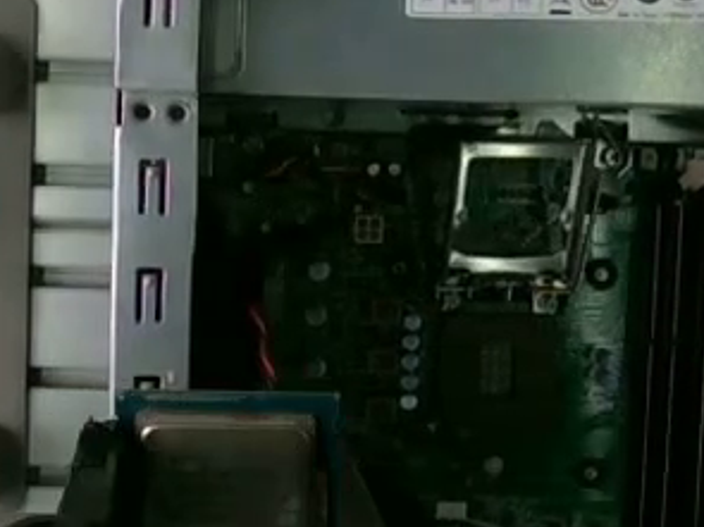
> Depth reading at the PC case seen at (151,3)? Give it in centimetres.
18.2 cm
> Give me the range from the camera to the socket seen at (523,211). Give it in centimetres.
36.0 cm
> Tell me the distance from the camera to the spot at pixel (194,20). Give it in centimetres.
18.3 cm
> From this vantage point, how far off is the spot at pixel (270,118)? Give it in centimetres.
34.6 cm
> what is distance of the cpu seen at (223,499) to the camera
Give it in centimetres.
16.0 cm
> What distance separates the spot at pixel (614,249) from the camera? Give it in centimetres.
37.1 cm
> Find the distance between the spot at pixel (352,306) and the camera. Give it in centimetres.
35.7 cm
